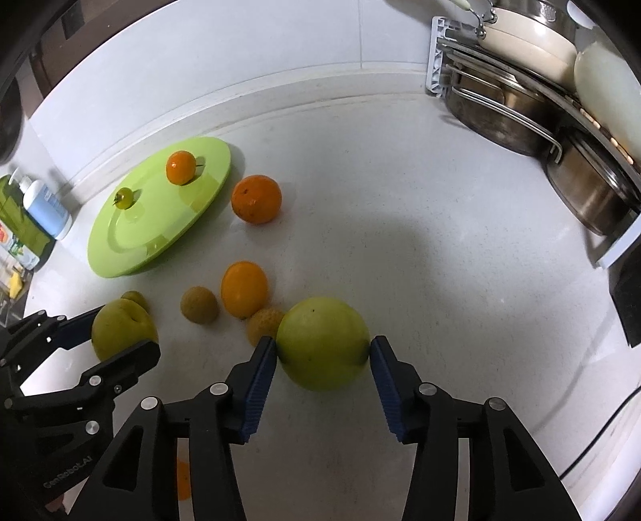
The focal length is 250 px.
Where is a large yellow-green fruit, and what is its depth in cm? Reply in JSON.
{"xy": [323, 337], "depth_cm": 10.9}
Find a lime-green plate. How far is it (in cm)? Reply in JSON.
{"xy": [125, 239], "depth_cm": 21.5}
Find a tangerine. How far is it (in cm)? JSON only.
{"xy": [257, 198], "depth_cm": 17.9}
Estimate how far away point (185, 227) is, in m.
0.187
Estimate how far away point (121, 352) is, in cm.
9.2
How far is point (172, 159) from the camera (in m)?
0.215
